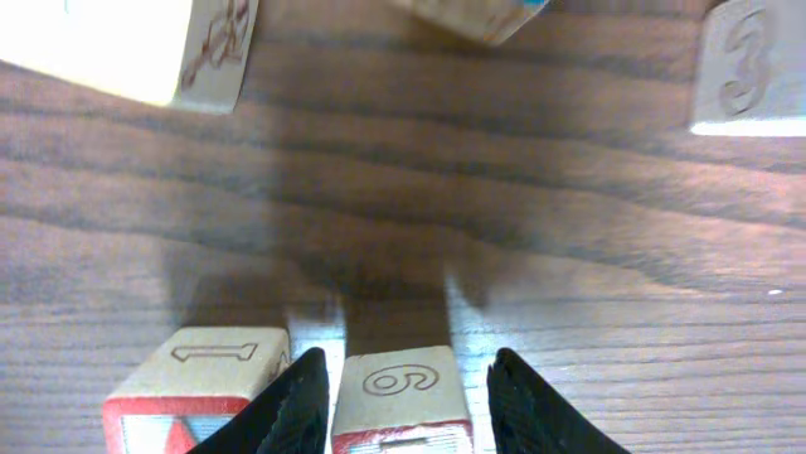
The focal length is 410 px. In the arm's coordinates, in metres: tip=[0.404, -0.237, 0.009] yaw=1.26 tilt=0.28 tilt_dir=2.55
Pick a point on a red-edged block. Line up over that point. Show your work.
Red-edged block: pixel (402, 391)
Spot straight below the gripper: (401, 372)
Offset right in the image ≈ 0.000 m
Offset up in the image ≈ -0.003 m
Image right, in the arm's axes = (cos(yaw), sin(yaw)) = (cos(1.26), sin(1.26)) = (0.306, 0.952)
Image up, in the arm's axes = (-sin(yaw), cos(yaw)) = (-0.952, 0.306)
Move = offset right × image right + offset up × image up = 0.000 × (0.306, 0.952) + (-0.003) × (-0.952, 0.306) = (0.003, -0.001) m
Target = tip + move = (0.404, -0.237) + (0.003, -0.001) = (0.407, -0.238) m
Distance to move = √(0.003² + (-0.001)²) = 0.003 m
Already lined up (within 0.02 m)? 0.003 < 0.02, so yes
